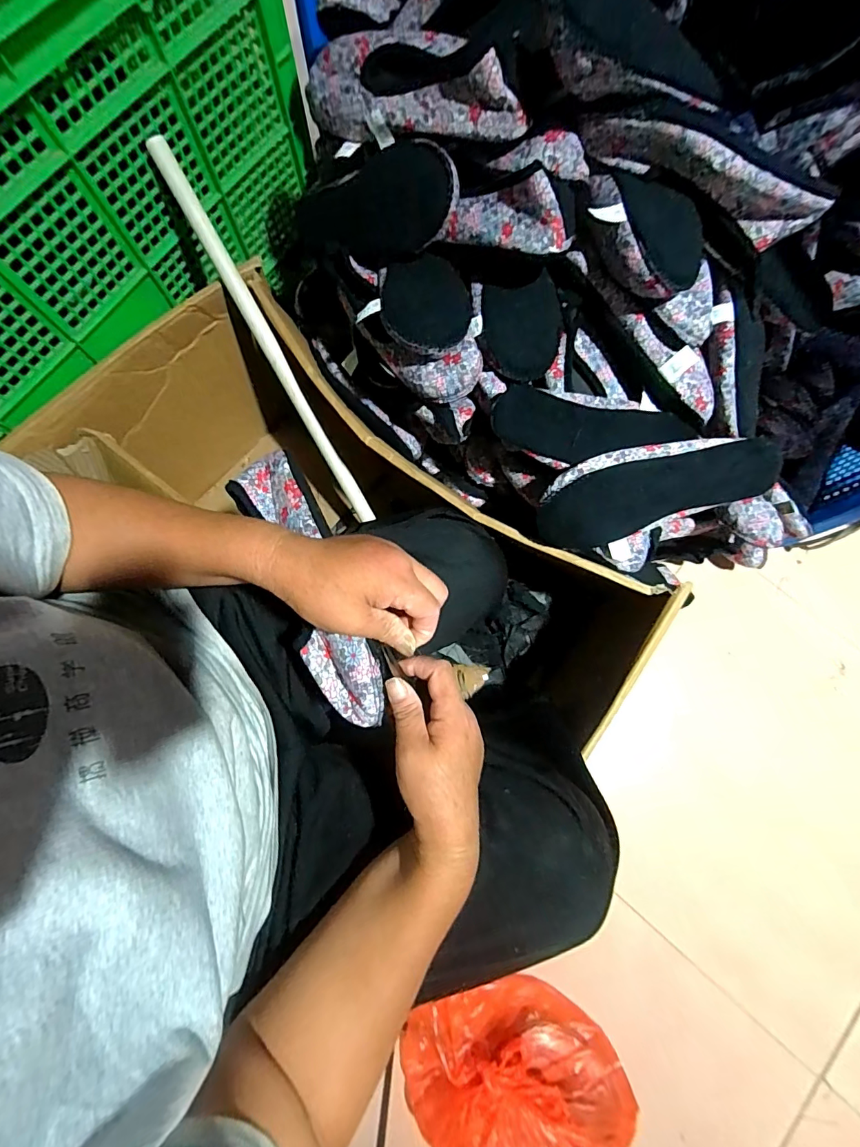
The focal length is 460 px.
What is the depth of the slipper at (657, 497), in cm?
52.8
